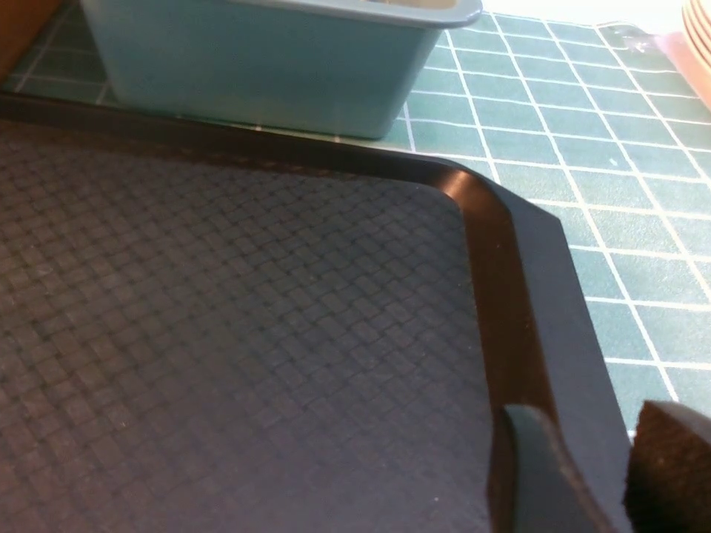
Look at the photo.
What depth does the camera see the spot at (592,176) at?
42.9 centimetres
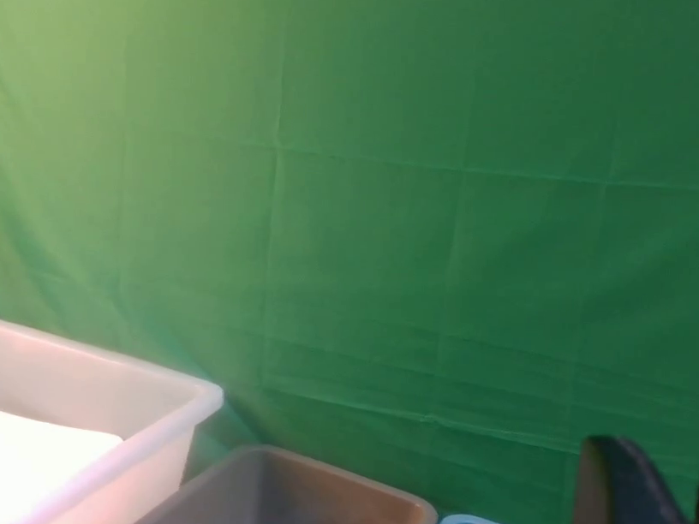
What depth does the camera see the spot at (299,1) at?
76.4 centimetres
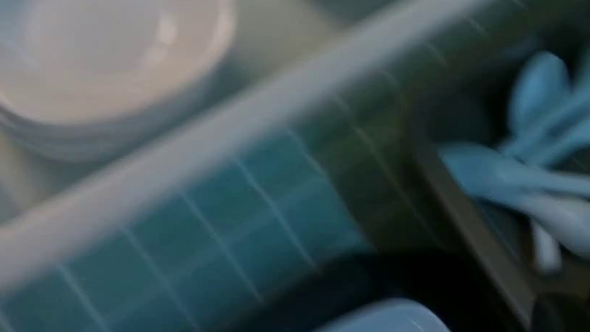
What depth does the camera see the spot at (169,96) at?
33.0 centimetres
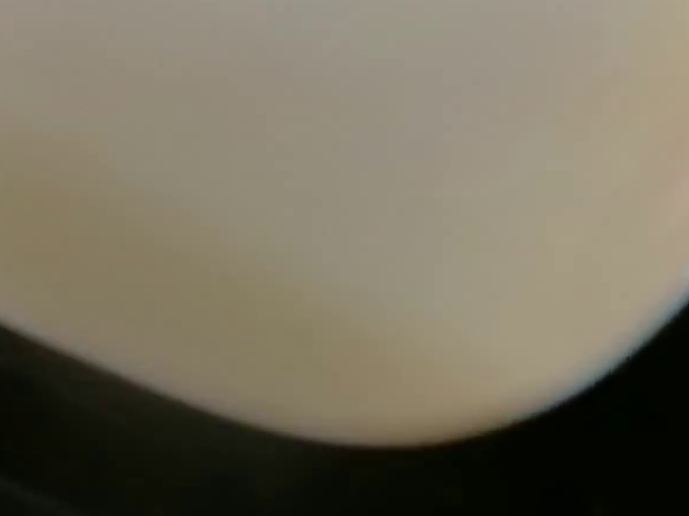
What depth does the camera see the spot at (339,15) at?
10.4 centimetres
